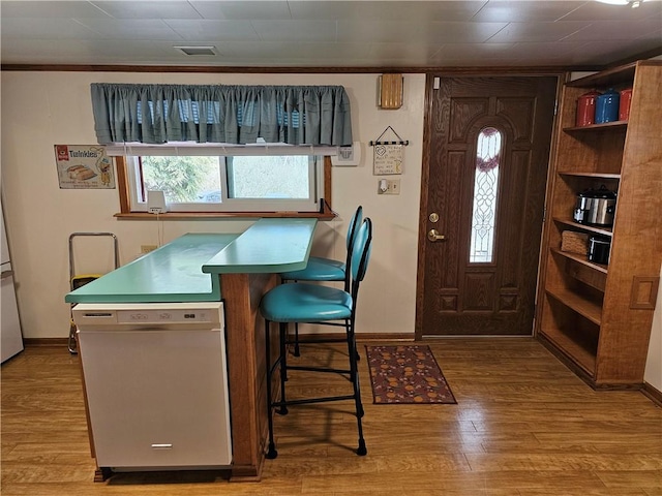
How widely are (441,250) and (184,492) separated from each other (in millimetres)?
2378

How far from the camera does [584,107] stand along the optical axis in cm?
280

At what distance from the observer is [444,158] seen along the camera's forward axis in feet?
10.3

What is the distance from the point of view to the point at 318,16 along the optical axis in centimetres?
188

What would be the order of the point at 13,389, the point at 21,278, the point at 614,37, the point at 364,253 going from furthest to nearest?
the point at 21,278 > the point at 13,389 > the point at 614,37 > the point at 364,253

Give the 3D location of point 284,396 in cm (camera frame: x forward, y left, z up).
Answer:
(254, 29, -93)

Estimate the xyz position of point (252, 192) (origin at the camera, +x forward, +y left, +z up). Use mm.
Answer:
(3170, 609, 432)

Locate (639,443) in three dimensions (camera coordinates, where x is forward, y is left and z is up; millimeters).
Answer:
(2131, -1619, -1028)

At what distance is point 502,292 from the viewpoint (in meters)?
3.37

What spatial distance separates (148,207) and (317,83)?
5.09ft

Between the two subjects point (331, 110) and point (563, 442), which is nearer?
point (563, 442)

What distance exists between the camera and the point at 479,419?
7.70ft

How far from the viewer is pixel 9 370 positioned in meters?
2.91

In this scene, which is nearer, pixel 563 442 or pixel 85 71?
pixel 563 442

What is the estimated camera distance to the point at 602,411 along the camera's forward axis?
7.89 feet

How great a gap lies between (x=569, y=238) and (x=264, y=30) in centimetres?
252

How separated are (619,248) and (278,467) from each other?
229 centimetres

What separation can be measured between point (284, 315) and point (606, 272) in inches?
80.2

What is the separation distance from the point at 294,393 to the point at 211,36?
7.07ft

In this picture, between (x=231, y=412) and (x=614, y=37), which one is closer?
(x=231, y=412)

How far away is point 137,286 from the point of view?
178cm

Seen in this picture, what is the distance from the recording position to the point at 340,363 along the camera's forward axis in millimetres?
2988

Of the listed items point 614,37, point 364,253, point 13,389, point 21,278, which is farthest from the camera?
point 21,278
